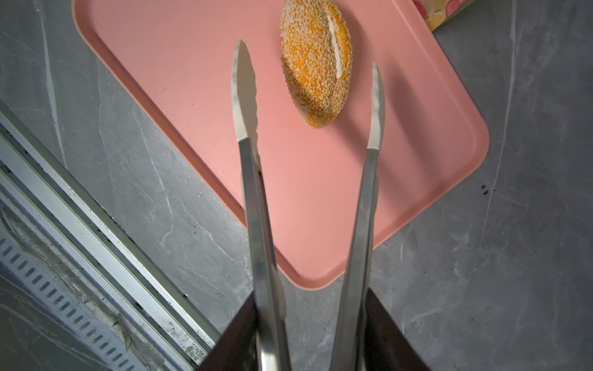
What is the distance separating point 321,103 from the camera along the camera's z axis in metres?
0.181

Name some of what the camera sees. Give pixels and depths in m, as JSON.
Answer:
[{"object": "fake bread", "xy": [316, 64], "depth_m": 0.168}, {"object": "aluminium rail", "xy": [96, 209], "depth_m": 0.250}, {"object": "tray", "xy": [192, 80], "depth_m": 0.222}]

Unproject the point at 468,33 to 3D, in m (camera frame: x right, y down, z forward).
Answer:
(0.166, -0.145, 0.219)

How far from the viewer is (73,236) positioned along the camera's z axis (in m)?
0.250

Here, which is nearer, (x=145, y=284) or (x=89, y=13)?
(x=89, y=13)

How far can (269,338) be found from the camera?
72 mm

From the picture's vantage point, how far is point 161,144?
0.773ft

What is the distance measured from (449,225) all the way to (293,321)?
22.6 centimetres

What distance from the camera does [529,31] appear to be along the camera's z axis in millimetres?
220

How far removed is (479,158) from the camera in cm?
22.9

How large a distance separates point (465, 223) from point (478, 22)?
208 mm

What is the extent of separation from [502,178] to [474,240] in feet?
0.249

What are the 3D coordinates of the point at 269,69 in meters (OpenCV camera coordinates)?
(-0.044, -0.109, 0.220)

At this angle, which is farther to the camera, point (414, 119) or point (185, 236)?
point (185, 236)

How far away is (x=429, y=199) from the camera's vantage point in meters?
0.241

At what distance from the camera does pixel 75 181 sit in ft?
0.797

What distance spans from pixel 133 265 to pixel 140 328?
82 mm
